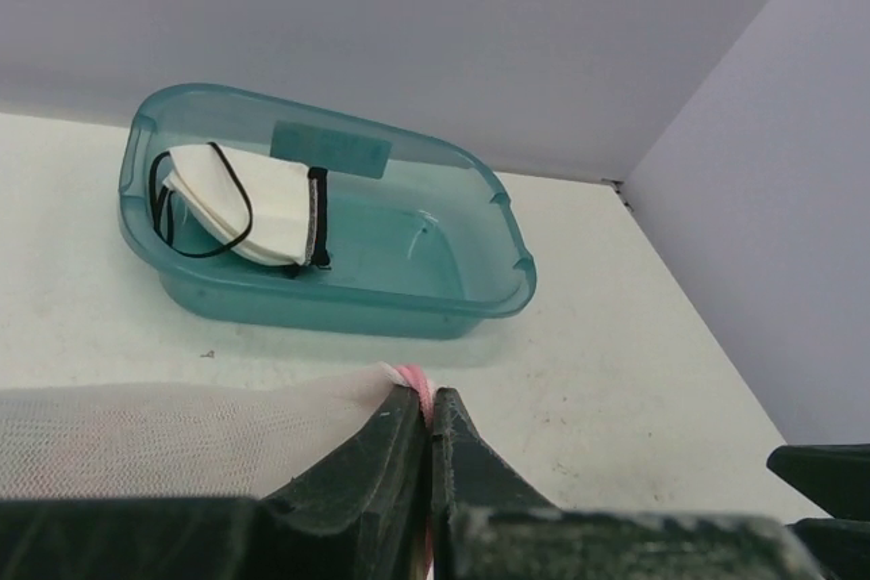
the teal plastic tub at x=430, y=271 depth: 64 centimeters
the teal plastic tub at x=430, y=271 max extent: 37 centimeters
